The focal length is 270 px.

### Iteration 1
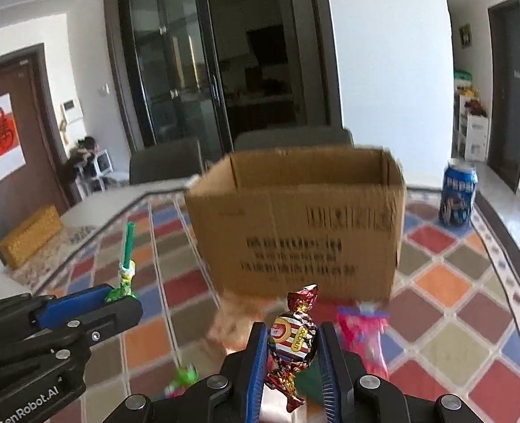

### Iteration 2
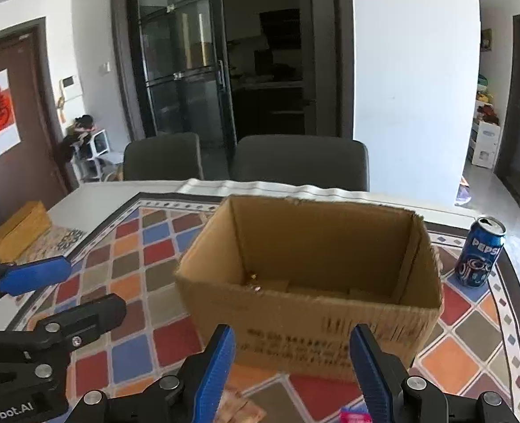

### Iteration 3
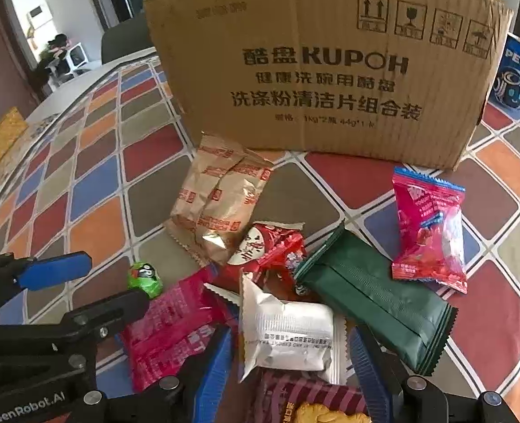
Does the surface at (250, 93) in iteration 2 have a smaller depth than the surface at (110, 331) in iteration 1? No.
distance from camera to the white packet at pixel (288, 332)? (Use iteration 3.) About 10.7 cm.
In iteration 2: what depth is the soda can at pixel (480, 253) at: About 30.3 cm.
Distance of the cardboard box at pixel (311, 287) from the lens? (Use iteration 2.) About 37.5 cm.
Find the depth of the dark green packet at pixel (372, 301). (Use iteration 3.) About 12.4 cm.
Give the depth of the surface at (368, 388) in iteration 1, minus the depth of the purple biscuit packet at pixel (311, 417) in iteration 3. -3.8 cm.
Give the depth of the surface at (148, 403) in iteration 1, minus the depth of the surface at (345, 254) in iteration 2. -26.7 cm.
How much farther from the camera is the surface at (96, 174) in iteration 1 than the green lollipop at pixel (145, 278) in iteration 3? 179.5 cm.
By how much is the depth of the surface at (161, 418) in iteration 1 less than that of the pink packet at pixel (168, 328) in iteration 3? 7.7 cm.
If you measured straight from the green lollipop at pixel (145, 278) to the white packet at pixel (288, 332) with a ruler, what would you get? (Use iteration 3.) About 9.5 cm.
